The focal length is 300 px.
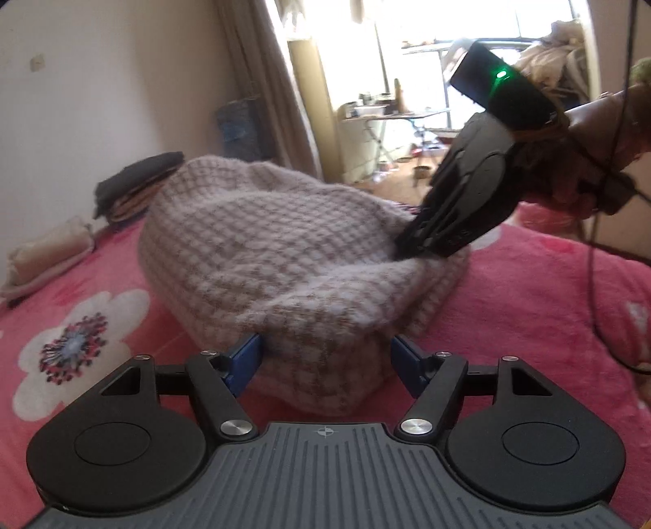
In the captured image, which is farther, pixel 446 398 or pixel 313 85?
pixel 313 85

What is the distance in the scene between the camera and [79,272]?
47.2cm

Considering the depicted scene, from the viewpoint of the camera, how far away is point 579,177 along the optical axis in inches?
5.55

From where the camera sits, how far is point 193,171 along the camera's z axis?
0.28 m

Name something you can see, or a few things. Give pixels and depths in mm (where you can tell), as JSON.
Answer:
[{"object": "pink flowered bedspread", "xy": [529, 304], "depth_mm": 202}, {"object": "fluffy beige-and-white houndstooth sweater", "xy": [285, 252], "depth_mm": 206}, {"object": "black cable", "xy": [590, 265]}]

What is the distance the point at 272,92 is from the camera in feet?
4.80

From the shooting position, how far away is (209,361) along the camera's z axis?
9.7cm

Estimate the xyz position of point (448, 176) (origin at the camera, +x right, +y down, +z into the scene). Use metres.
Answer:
(0.098, -0.074, 0.225)

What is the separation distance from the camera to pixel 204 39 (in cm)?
133.1

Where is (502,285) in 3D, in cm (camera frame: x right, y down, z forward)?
(15.0, 1.4, 22.9)

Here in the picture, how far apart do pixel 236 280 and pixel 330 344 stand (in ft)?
0.26

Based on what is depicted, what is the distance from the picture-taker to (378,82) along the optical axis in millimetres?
1997

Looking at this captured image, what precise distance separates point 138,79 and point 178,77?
239 mm

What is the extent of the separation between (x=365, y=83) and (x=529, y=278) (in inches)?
84.55

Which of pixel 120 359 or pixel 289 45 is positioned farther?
pixel 289 45

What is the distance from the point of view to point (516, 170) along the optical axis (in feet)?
0.49

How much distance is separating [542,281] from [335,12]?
219.8 centimetres

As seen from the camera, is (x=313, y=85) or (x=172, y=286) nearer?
(x=172, y=286)
